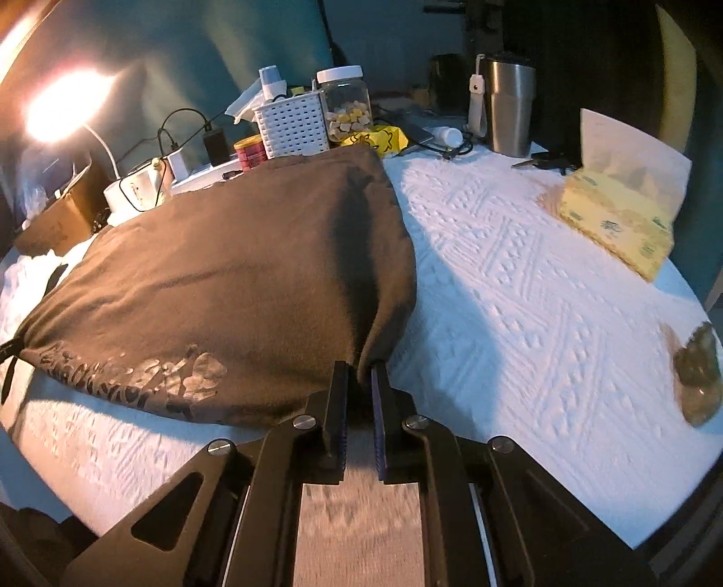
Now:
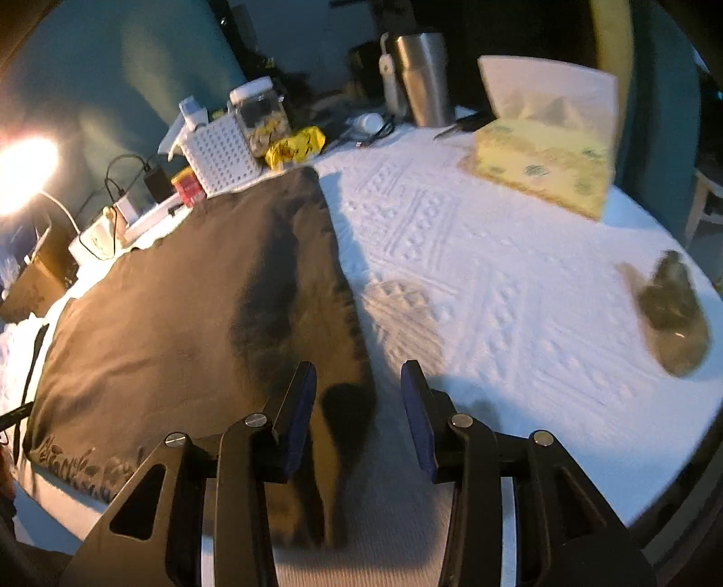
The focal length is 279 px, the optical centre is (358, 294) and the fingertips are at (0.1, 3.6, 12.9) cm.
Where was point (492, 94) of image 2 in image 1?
[584, 145]
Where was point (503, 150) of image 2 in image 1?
[587, 200]
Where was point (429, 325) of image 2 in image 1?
[523, 350]
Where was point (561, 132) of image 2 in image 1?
[637, 197]
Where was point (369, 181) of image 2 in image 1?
[455, 196]
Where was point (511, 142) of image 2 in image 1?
[596, 195]
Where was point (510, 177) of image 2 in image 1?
[587, 226]
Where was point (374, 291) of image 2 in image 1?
[475, 309]
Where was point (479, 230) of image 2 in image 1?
[561, 270]
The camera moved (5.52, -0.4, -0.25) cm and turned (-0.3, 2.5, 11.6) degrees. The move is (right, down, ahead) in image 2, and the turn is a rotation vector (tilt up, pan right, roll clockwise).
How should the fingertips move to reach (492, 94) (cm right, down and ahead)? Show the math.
Same point in image 1: (584, 145)
Lens distortion: too large to triangulate
Estimated depth: about 18.1 cm
Right of the camera: about 12.0 cm
Down from the camera: about -18.0 cm
Offset = (right, down, depth) - fingertips = (12.0, -18.0, 18.1) - (0.1, 3.6, 12.9) = (11.9, -21.6, 5.2) cm
Between the fingers? no
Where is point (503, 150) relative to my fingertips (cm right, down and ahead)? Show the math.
Same point in image 1: (587, 200)
Lens distortion: too large to triangulate
Estimated depth: about 18.5 cm
Right of the camera: about 11.9 cm
Down from the camera: about -11.9 cm
Offset = (right, down, depth) - fingertips = (11.9, -11.9, 18.5) - (0.1, 3.6, 12.9) = (11.8, -15.5, 5.6) cm
Between the fingers? no
